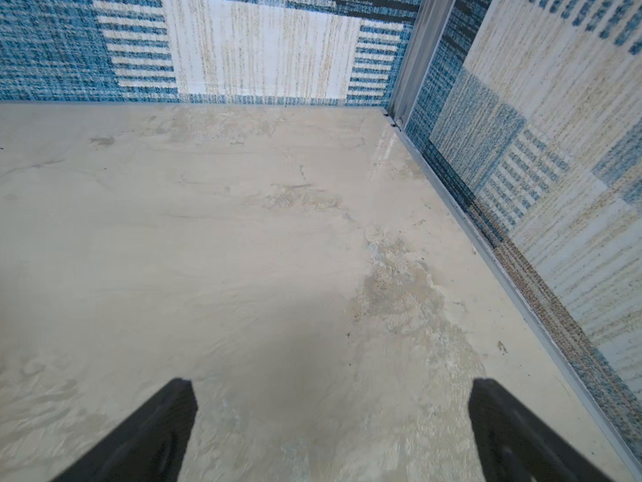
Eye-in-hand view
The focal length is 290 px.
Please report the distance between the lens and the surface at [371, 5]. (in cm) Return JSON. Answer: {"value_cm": 40.2}
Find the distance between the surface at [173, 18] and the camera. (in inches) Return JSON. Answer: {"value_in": 14.1}
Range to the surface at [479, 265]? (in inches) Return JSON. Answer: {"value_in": 12.3}
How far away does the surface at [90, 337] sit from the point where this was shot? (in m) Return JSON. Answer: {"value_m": 0.212}
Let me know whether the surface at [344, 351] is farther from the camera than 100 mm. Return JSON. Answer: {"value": true}
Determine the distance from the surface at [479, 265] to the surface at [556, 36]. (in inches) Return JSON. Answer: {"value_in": 9.0}
